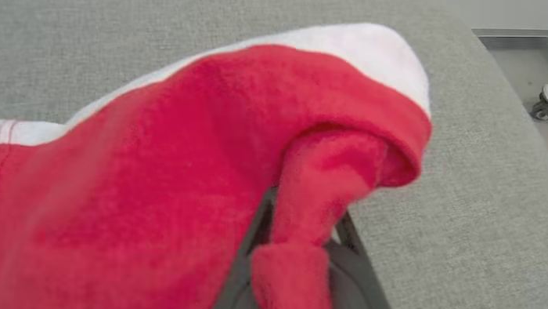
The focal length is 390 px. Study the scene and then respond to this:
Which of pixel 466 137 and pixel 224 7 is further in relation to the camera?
pixel 224 7

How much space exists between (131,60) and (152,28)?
2.8 cm

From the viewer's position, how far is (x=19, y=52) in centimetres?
20.4

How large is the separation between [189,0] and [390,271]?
0.20 m

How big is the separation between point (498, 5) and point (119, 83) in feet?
2.25

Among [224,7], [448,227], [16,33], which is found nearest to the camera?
[448,227]

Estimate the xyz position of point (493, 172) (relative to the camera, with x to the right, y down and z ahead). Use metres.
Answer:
(0.123, 0.010, 0.207)

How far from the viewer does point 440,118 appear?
0.726 ft

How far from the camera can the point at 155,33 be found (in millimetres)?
223

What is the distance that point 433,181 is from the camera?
0.646ft

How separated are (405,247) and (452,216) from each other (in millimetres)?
34

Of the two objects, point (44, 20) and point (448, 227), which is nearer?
point (448, 227)

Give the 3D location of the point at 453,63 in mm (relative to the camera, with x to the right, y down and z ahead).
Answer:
(119, -61, 250)

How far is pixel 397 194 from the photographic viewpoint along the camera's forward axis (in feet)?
0.62

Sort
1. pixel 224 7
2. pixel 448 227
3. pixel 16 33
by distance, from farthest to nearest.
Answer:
pixel 224 7 > pixel 16 33 > pixel 448 227

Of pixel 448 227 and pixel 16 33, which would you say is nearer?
pixel 448 227

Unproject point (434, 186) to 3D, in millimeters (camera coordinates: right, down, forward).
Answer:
(83, 16, 196)

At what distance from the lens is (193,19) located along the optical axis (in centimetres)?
23.5

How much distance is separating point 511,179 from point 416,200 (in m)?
0.07

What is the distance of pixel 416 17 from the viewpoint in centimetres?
27.1

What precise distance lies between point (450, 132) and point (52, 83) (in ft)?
0.70

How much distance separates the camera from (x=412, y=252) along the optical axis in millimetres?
175

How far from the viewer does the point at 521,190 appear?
0.669ft
